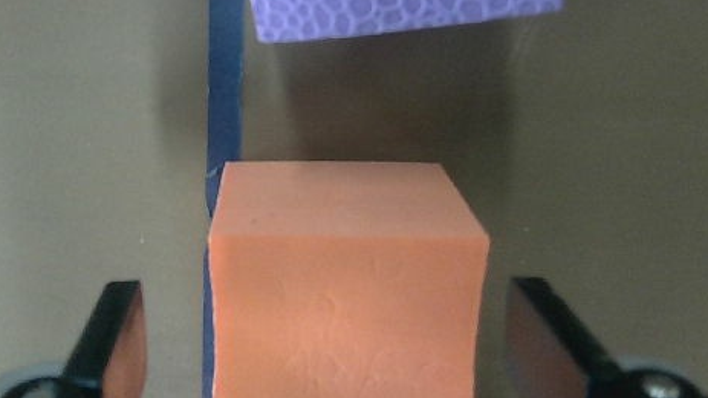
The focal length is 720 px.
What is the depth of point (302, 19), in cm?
13.6
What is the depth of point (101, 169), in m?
0.21
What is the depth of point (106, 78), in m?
0.21
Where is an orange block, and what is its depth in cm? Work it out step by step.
Position in the image: (347, 264)
Opposite edges: (214, 315), (475, 321)
Span in the image = sqrt((475 - 214)**2 + (321 - 315)**2) = 261 px
Actual span ~ 5.6 cm
Depth = focal length * actual span / span in the image = 720 * 5.6 / 261 = 15.4 cm
